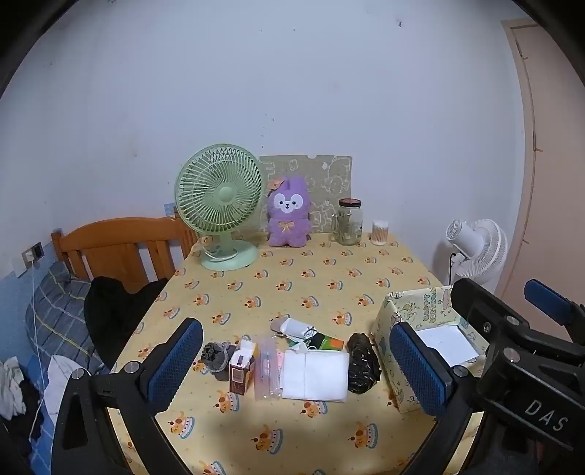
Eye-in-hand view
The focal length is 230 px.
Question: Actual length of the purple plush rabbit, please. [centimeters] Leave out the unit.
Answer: 22.2

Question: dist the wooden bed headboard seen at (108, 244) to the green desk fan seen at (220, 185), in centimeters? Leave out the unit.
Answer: 71.9

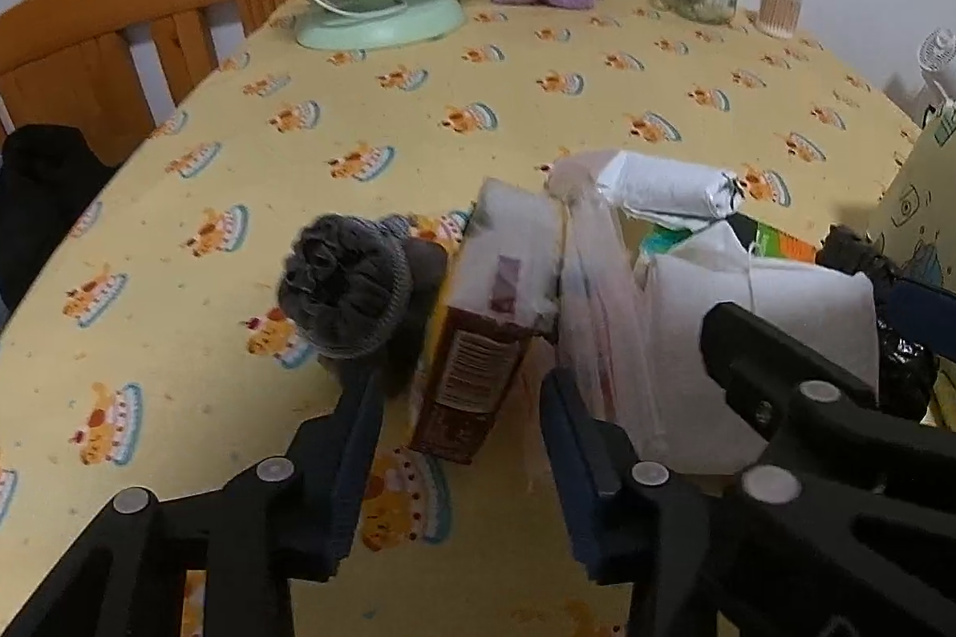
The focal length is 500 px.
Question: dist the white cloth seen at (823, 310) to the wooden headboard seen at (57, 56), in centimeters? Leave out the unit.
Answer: 99.1

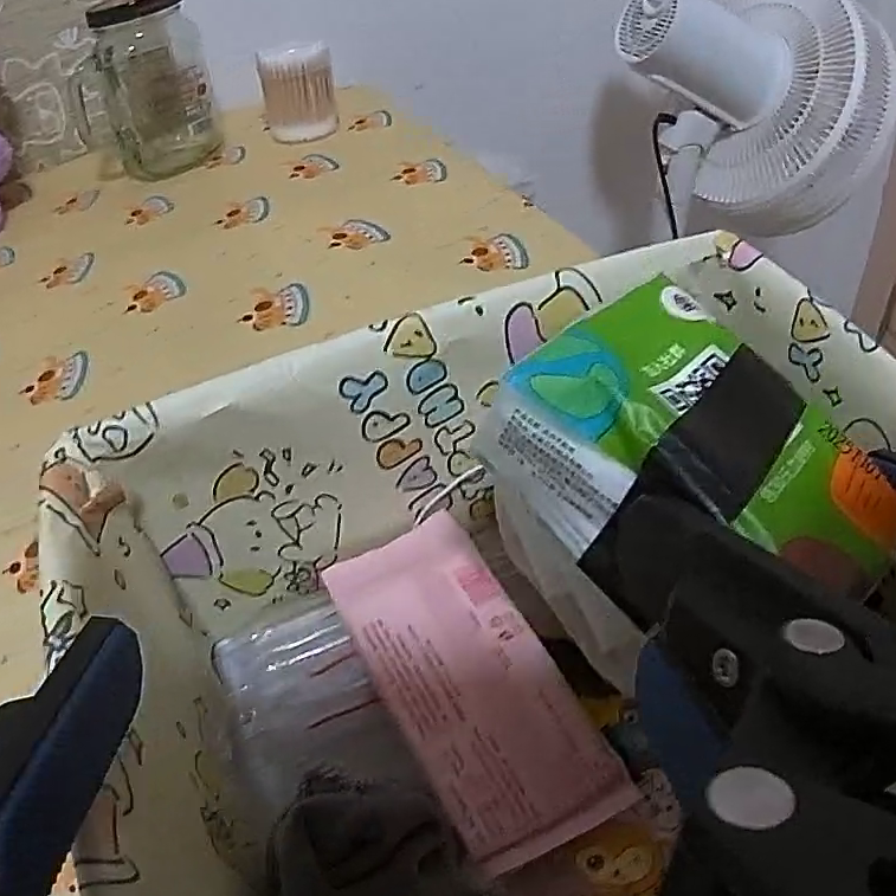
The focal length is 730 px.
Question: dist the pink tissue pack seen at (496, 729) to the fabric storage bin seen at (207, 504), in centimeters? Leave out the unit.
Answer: 8.7

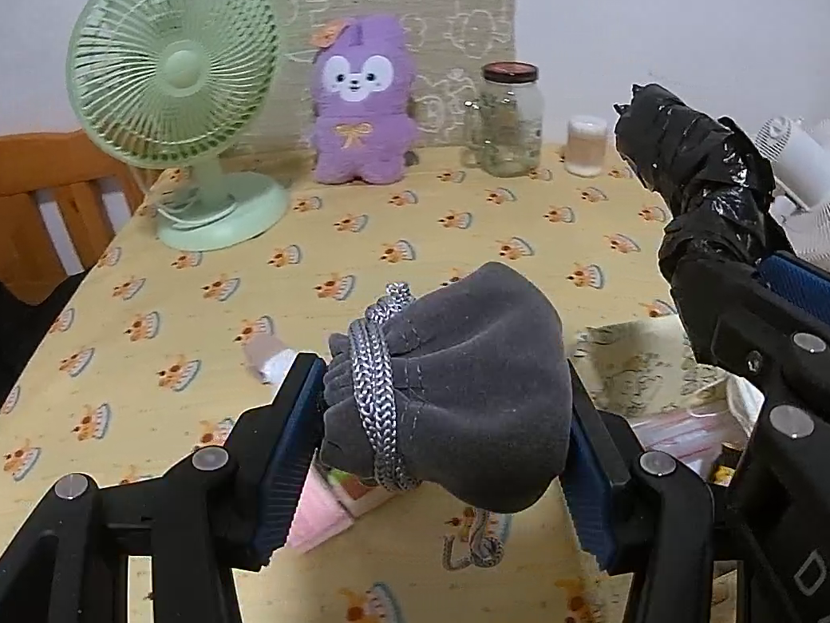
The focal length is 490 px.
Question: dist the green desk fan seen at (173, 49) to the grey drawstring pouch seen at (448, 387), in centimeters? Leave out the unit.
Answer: 40.3

